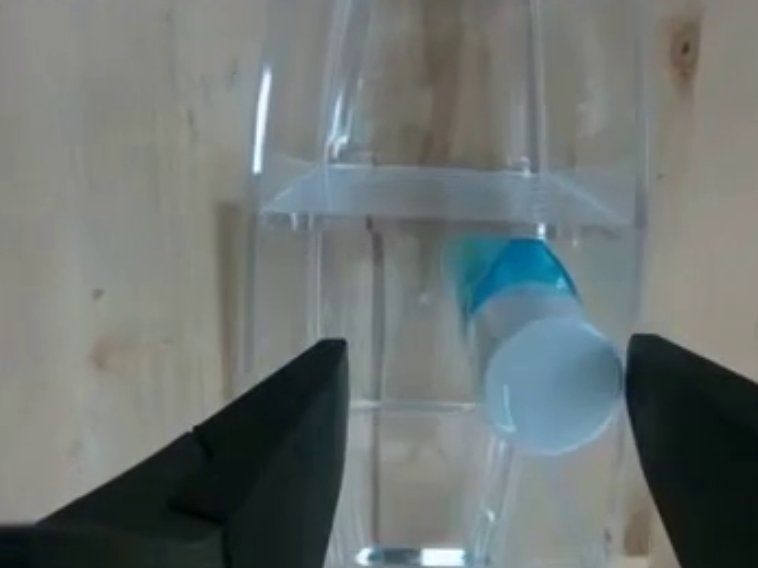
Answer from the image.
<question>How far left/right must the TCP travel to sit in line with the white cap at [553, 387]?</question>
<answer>right 0.7 centimetres</answer>
